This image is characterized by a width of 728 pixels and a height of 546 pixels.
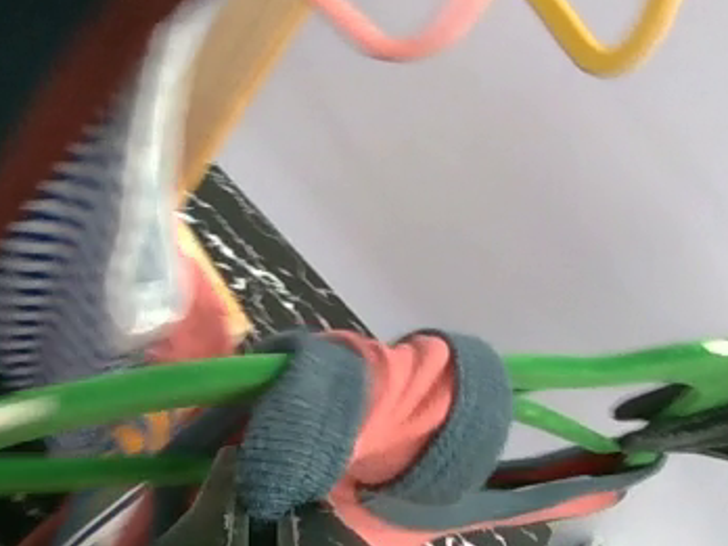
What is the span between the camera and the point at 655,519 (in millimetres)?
768

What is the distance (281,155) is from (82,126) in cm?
57.9

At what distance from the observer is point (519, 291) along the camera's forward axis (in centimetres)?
73.6

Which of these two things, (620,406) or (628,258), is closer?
(620,406)

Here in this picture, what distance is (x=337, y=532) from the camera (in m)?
0.100

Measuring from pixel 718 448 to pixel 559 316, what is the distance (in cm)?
42.6

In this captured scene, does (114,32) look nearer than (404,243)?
Yes

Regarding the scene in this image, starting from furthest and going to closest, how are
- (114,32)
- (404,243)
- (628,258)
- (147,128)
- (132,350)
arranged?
1. (404,243)
2. (628,258)
3. (132,350)
4. (147,128)
5. (114,32)

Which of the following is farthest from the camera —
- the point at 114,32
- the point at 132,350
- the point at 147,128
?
the point at 132,350

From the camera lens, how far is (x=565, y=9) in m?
0.385

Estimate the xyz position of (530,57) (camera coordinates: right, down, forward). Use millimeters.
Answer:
(127, -166, 672)

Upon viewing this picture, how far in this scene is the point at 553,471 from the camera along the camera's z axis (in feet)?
1.092

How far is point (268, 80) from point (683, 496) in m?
0.534

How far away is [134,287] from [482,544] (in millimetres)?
542

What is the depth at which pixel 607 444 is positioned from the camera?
0.324 meters

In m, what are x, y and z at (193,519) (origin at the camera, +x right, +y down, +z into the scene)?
(-0.022, 0.032, 0.101)

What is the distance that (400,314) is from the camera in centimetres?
78.7

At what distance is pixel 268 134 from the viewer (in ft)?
2.569

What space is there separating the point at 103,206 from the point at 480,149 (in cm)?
51.5

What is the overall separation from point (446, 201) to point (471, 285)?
79 millimetres

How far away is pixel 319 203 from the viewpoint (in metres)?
0.784

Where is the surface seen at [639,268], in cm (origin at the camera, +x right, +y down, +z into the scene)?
(22.2, -0.1, 69.2)
